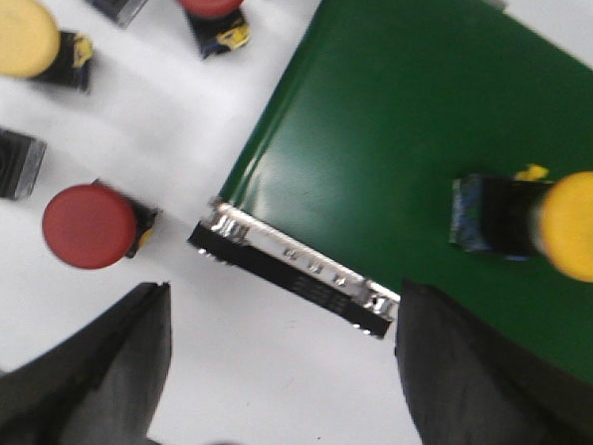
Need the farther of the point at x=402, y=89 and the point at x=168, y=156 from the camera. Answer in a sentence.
That's the point at x=168, y=156.
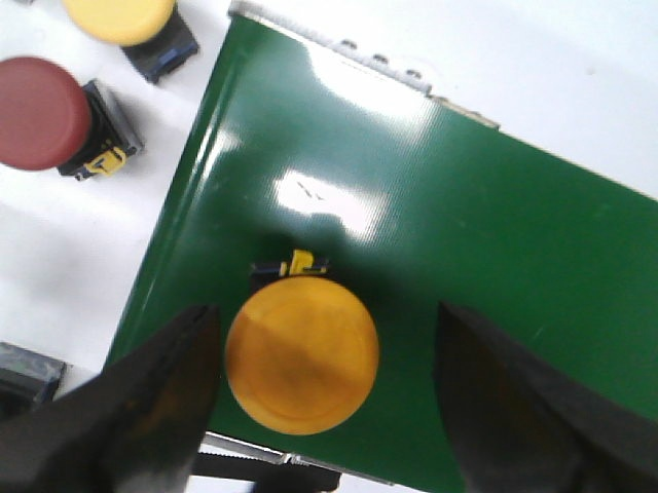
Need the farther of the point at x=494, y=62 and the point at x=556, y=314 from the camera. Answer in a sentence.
That's the point at x=494, y=62.
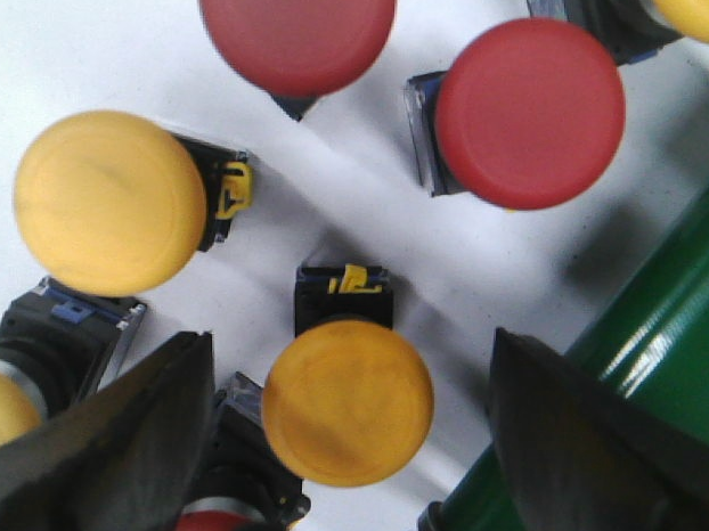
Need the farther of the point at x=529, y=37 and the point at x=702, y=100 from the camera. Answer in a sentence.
That's the point at x=702, y=100.
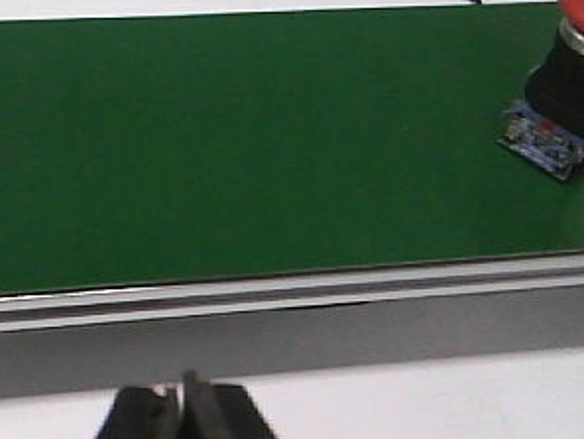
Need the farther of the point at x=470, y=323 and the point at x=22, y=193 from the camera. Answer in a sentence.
That's the point at x=470, y=323.
